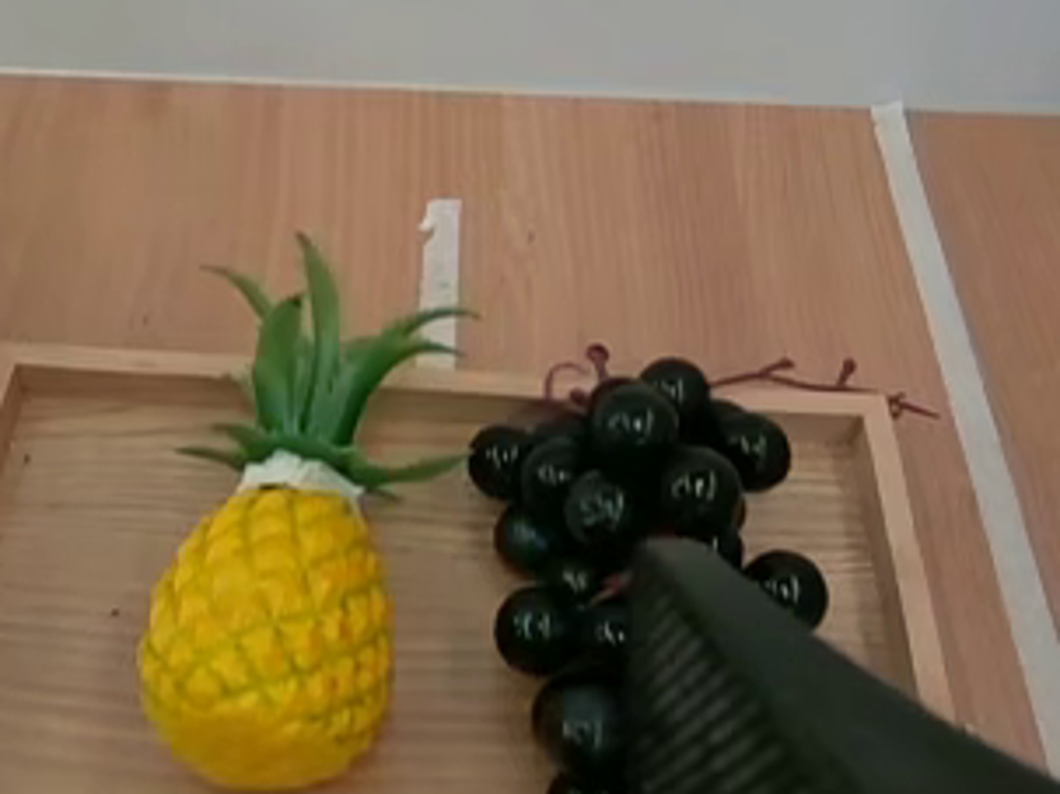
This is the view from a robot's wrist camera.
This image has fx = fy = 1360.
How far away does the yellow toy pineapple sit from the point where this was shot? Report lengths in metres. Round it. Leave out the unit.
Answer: 0.29
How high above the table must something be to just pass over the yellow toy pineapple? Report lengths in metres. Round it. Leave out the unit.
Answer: 0.07
